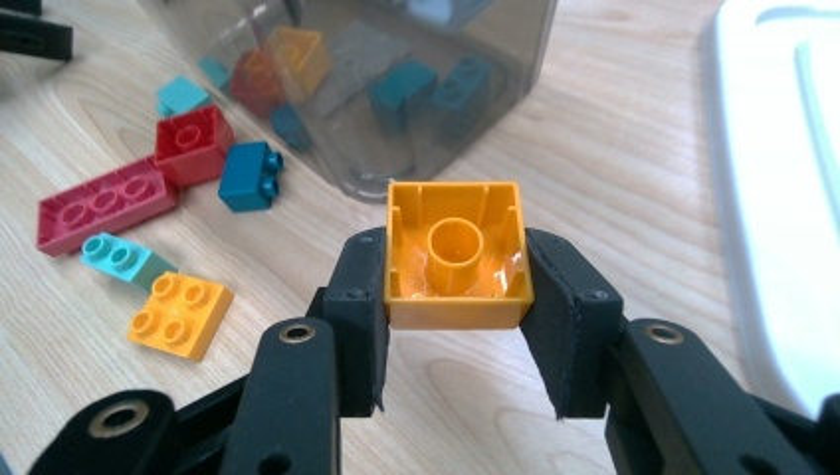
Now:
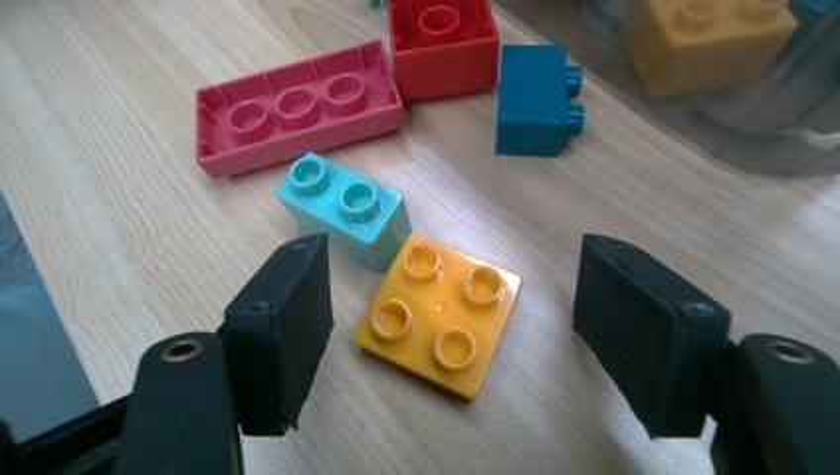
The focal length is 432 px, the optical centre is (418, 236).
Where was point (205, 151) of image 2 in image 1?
[42, 240]
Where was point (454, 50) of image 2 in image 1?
[192, 155]
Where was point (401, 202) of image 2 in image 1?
[152, 254]
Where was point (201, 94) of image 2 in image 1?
[43, 203]
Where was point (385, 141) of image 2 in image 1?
[169, 214]
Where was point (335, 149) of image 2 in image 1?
[138, 224]
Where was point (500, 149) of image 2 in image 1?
[233, 210]
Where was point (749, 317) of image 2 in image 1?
hidden
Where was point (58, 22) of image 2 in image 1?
out of view
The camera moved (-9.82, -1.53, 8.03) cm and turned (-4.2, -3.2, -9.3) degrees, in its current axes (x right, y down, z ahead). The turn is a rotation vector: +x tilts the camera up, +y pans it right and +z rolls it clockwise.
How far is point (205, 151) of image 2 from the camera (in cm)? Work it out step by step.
Same point in image 1: (42, 240)
Lens distortion: small
Corrected for the turn = (42, 240) rotated by (4.2, 3.2, 9.3) degrees = (87, 152)
Parallax in x = 87 - 205 = -118 px
Pixels from centre = 87 - 418 = -331 px
Depth = (focal length × move right - pixels from centre × move ahead) / parallax = (432 × (-9.82) - (-331) × 8.03) / (-118) = (-4242.24 - (-2657.93)) / (-118) = -1584.31 / (-118) = 13.4 cm
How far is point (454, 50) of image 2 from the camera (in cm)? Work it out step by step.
Same point in image 1: (192, 155)
Lens distortion: small
Corrected for the turn = (192, 155) rotated by (4.2, 3.2, 9.3) degrees = (236, 91)
Parallax in x = 236 - 454 = -218 px
Pixels from centre = 236 - 418 = -182 px
Depth = (focal length × move right - pixels from centre × move ahead) / parallax = (432 × (-9.82) - (-182) × 8.03) / (-218) = (-4242.24 - (-1461.46)) / (-218) = -2780.78 / (-218) = 12.8 cm
